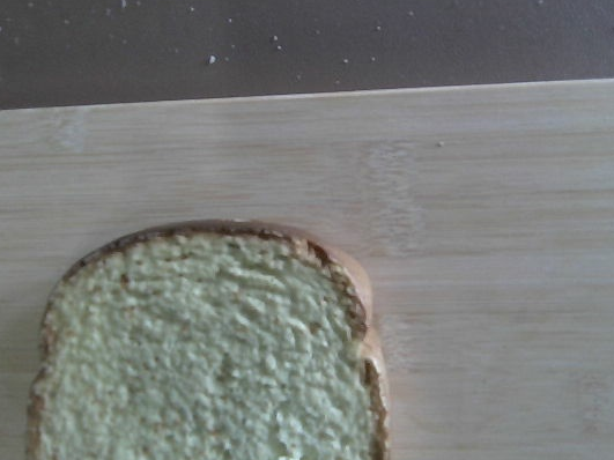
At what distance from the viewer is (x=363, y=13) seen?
191 millimetres

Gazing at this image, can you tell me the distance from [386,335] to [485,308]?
0.107ft

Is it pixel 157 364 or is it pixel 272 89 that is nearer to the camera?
pixel 157 364

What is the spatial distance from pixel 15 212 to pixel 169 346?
80 mm

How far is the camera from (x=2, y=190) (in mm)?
188

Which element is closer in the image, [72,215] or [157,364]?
[157,364]

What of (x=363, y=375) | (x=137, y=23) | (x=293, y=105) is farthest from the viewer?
(x=137, y=23)

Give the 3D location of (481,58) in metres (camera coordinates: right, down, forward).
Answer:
(0.061, -0.060, 0.186)

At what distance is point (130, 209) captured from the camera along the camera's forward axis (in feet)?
0.602

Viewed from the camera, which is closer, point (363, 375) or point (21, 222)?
point (363, 375)

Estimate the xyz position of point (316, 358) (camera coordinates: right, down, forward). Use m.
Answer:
(0.003, 0.037, 0.155)

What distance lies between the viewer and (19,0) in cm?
20.6

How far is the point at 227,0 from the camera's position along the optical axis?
0.197m

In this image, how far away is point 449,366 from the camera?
17.1 centimetres

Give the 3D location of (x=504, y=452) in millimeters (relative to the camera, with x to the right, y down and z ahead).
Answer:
(63, 71, 169)

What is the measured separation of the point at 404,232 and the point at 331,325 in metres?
0.041

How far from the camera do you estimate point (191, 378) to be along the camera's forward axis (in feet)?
0.511

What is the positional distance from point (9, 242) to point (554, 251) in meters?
0.182

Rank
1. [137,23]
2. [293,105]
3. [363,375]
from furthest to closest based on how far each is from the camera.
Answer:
[137,23], [293,105], [363,375]

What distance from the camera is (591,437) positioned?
0.166 metres

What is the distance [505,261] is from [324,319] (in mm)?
62

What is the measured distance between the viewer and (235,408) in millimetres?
156

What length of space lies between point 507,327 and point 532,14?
0.357 feet
